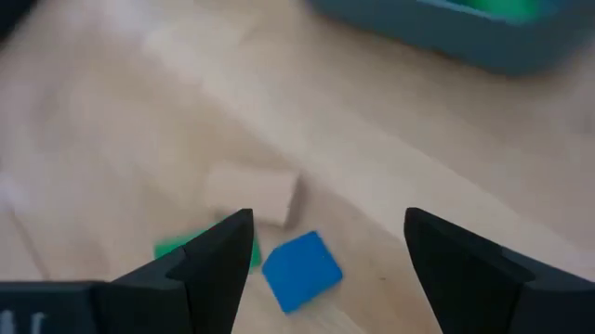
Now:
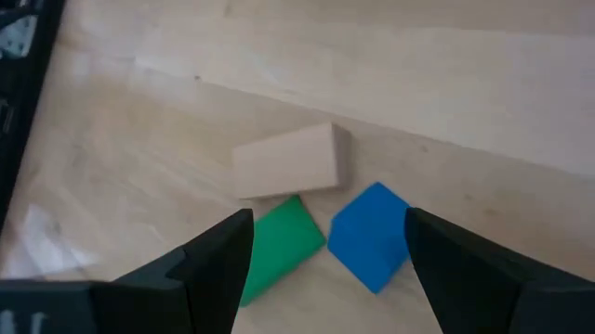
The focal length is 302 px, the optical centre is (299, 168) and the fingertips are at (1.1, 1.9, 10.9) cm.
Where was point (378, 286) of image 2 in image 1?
[290, 307]
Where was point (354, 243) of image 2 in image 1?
[283, 273]
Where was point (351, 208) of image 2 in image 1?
[289, 245]
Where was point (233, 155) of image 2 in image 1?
[211, 170]
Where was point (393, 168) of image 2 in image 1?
[330, 224]
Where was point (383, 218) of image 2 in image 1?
[310, 260]
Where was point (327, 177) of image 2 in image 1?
[279, 216]
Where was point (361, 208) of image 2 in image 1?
[296, 248]
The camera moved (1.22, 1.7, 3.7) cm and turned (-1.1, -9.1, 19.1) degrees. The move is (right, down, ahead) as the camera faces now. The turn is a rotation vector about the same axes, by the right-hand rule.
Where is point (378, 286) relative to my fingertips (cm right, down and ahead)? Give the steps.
Match in image 1: (290, 307)
Lens distortion: small
Corrected for the turn = (290, 307) rotated by (1.1, 9.1, -19.1) degrees = (383, 290)
Disparity in x = 383 - 378 = 5 px, too small to triangulate
Estimated depth ≈ 11.8 cm
Right of the camera = (x - centre x) · depth / focal length = (378 - 299) · 11.8 / 302 = 3.1 cm
Down from the camera = (y - centre y) · depth / focal length = (286 - 168) · 11.8 / 302 = 4.6 cm
Offset = (right, down, depth) - fingertips = (3.1, 4.6, 11.8) - (1.1, 1.9, 10.9) = (2.0, 2.7, 0.9) cm
Would the fingertips close on that exact spot? no
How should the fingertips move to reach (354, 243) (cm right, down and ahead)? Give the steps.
Match in image 1: (283, 273)
Lens distortion: small
Corrected for the turn = (283, 273) rotated by (1.1, 9.1, -19.1) degrees = (365, 259)
Disparity in y = 259 - 243 = 16 px
Pixels from centre = 259 - 168 = 91 px
Depth = (focal length · move down - pixels from centre · move ahead) / disparity = (302 · 1.7 - 91 · 3.7) / 16 = (513.4 - 336.7) / 16 = 176.7 / 16 = 11.0 cm
Right of the camera = (x - centre x) · depth / focal length = (354 - 299) · 11.0 / 302 = 2.0 cm
Down from the camera = (y - centre y) · depth / focal length = (243 - 168) · 11.0 / 302 = 2.7 cm
Offset = (right, down, depth) - fingertips = (2.0, 2.7, 11.0) - (1.1, 1.9, 10.9) = (0.9, 0.8, 0.1) cm
Would the fingertips close on that exact spot? yes
